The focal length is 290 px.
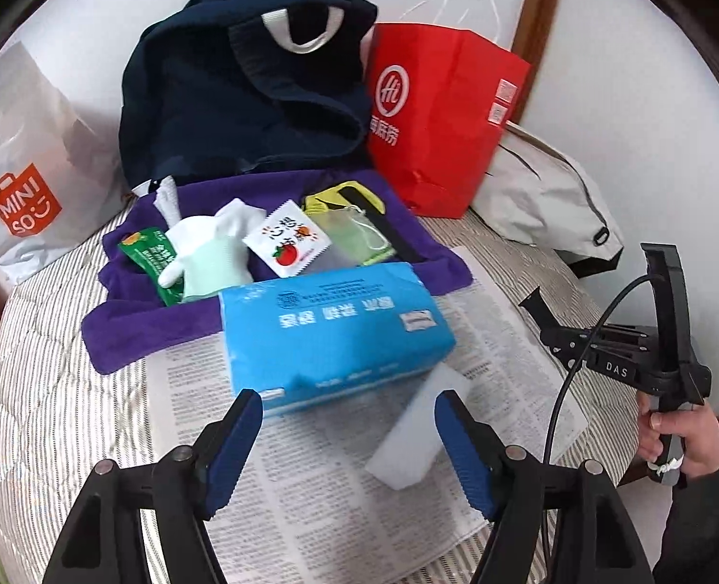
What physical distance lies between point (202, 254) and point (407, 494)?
0.254 metres

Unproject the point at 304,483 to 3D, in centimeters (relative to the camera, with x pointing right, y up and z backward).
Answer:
(-3.6, -12.8, -16.4)

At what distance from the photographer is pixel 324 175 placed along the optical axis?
0.349 m

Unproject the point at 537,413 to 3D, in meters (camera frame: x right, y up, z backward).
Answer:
(0.172, -0.111, -0.226)

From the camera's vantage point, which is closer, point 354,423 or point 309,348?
point 309,348

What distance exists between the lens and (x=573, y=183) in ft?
1.075

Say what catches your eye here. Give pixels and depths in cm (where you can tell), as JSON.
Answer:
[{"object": "blue tissue pack", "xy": [336, 334], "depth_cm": 18.2}, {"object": "purple towel", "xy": [129, 330], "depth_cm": 18.0}, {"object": "white sponge block", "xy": [420, 435]}]

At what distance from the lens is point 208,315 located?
0.214 m

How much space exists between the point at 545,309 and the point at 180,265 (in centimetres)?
34.6

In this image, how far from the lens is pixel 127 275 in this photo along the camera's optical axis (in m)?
0.209

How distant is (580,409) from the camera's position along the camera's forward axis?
0.234 metres

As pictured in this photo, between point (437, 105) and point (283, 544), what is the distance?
0.440 meters

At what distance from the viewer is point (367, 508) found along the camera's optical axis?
0.158 meters

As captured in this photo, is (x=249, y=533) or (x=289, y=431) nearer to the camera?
(x=249, y=533)

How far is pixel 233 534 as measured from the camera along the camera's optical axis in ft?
0.415

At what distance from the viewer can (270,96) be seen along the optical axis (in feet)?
0.950

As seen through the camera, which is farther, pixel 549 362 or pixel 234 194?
pixel 234 194

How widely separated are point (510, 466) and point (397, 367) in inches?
5.16
